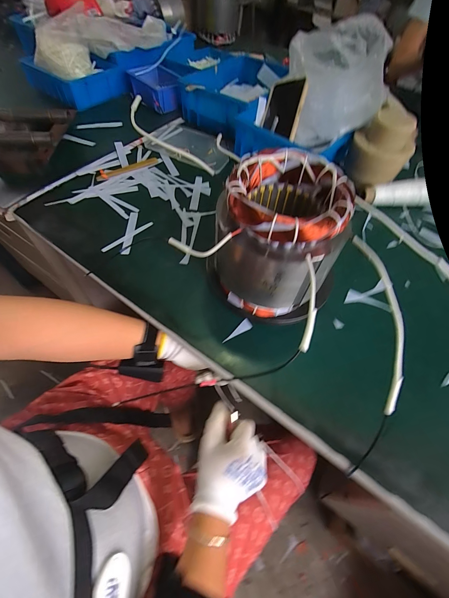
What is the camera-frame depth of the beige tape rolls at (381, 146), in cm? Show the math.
Edges: (411, 113), (352, 180)
Actual size parallel to the image plane: about 17.8 cm
Size in pixels = sqrt((411 - 352)^2 + (180 - 113)^2) = 89 px
Focal length: about 270 px
Distance from the camera = focal length * actual size / size in pixels = 270 * 17.8 / 89 = 54.0 cm
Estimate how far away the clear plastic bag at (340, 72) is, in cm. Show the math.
Edges: (332, 24), (332, 143)
Actual size parallel to the image plane: about 23.1 cm
Size in pixels = 143 - 24 = 119 px
Distance from the camera = focal length * actual size / size in pixels = 270 * 23.1 / 119 = 52.4 cm
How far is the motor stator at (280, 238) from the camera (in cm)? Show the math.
Edges: (278, 148), (277, 317)
Actual size parallel to the image plane: about 21.5 cm
Size in pixels = sqrt((278 - 277)^2 + (317 - 148)^2) = 169 px
Distance from the camera = focal length * actual size / size in pixels = 270 * 21.5 / 169 = 34.3 cm
